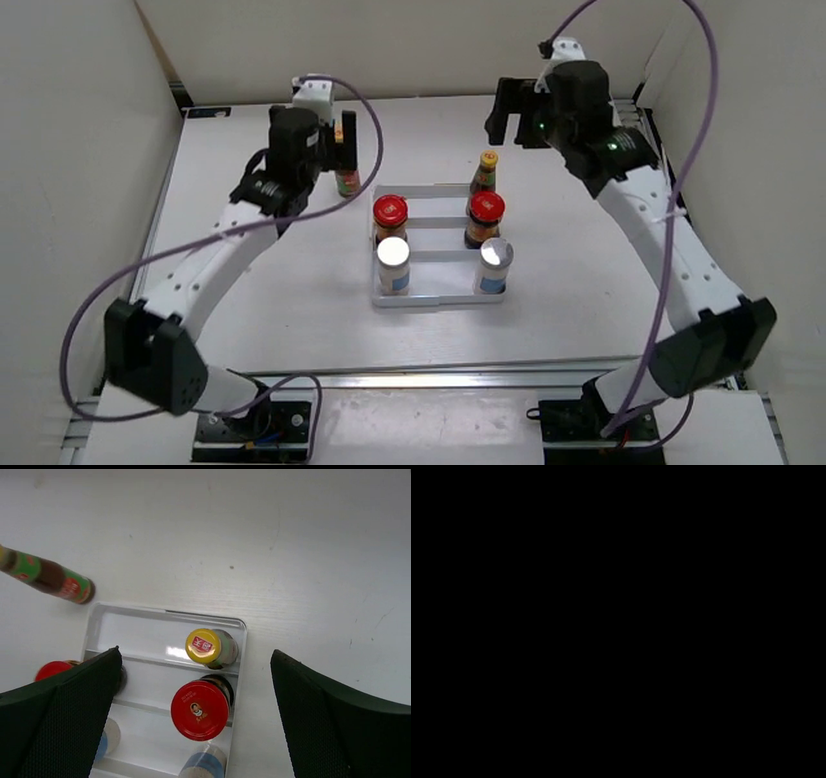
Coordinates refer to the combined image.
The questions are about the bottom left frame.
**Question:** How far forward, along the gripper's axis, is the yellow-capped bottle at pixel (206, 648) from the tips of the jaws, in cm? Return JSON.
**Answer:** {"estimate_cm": 5.0}

